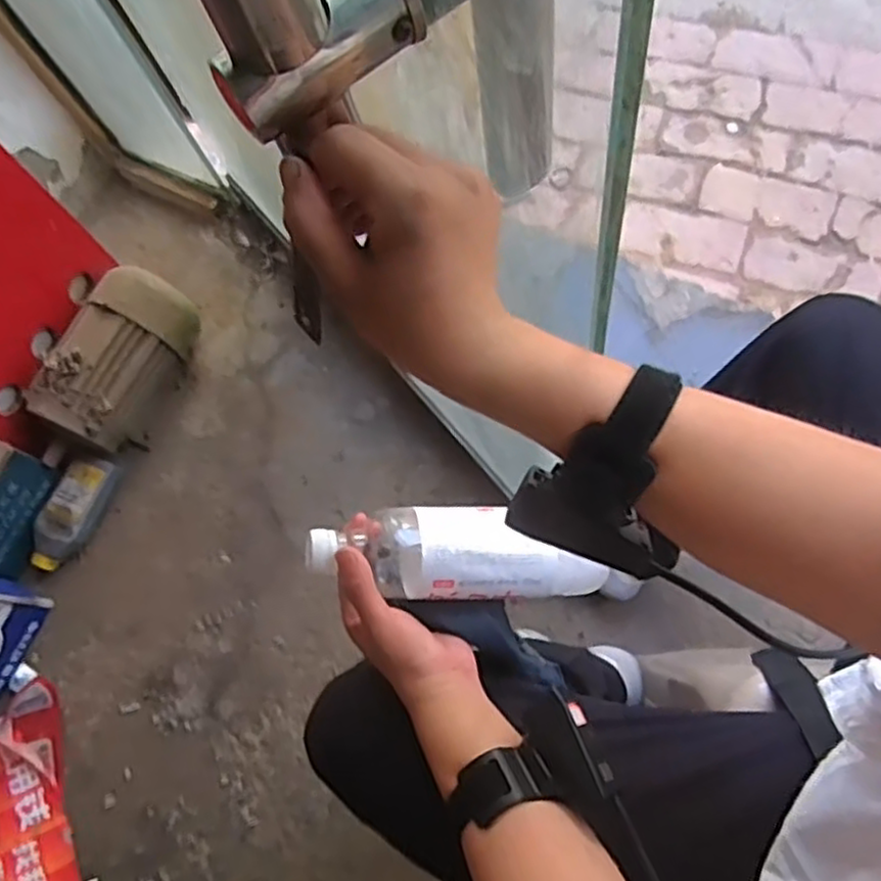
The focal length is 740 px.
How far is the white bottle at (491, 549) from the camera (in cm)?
54.9
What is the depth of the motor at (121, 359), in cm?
118.8
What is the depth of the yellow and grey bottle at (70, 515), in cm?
118.9
